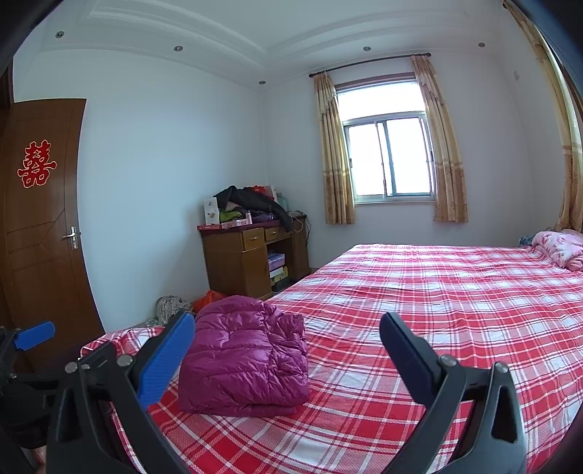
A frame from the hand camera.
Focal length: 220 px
Question: Estimate depth: point (145, 251).
(1) 10.7 feet (2) 5.4 feet
Answer: (2)

Question: How far back from point (277, 397) is point (321, 140) along the optical axis?
(1) 4.2 feet (2) 2.6 feet (3) 6.7 feet
Answer: (3)

Question: How far apart, point to point, are point (356, 156) and point (130, 150)?
(1) 7.6 feet (2) 3.7 feet
Answer: (1)

